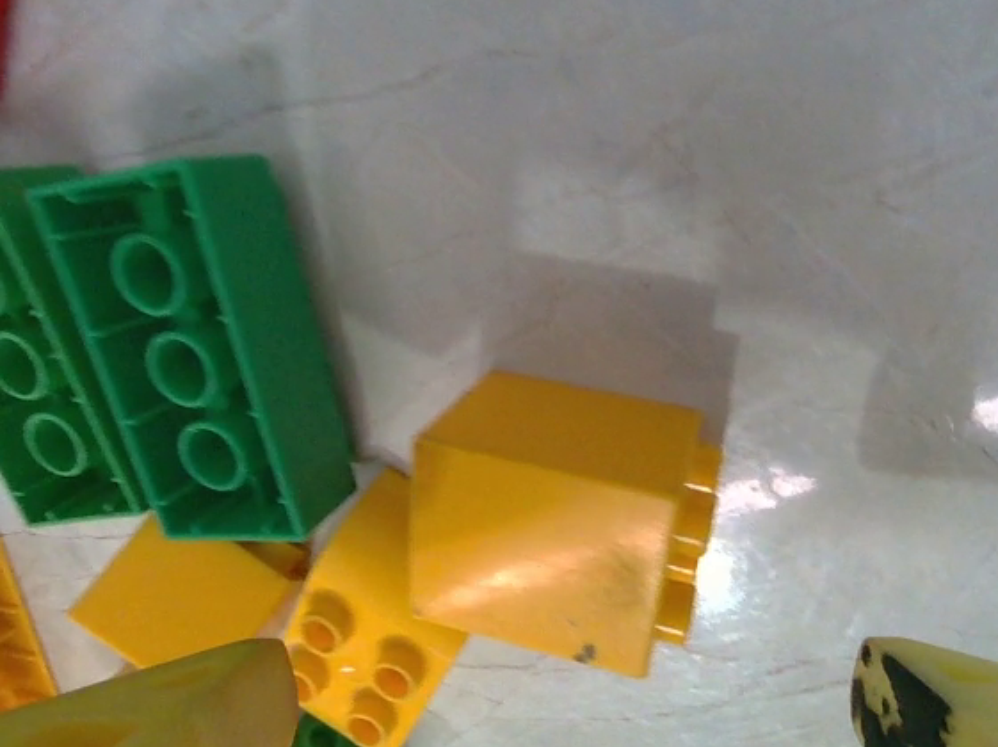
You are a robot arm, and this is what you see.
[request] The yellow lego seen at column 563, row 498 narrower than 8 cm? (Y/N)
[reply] Y
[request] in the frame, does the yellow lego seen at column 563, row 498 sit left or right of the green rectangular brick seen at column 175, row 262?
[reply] right
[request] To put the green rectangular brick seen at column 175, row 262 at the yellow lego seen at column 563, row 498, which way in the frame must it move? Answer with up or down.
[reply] down
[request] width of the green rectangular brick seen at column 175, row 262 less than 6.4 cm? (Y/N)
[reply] Y
